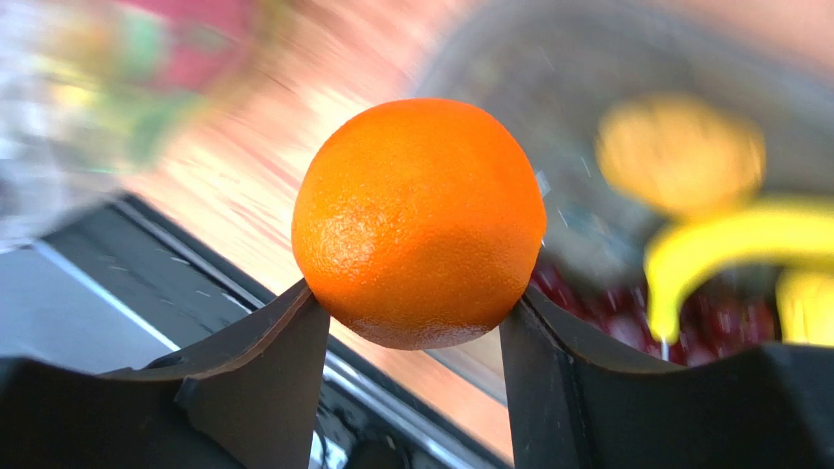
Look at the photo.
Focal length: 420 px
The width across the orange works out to 2.5 inches.
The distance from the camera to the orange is 3.8 inches.
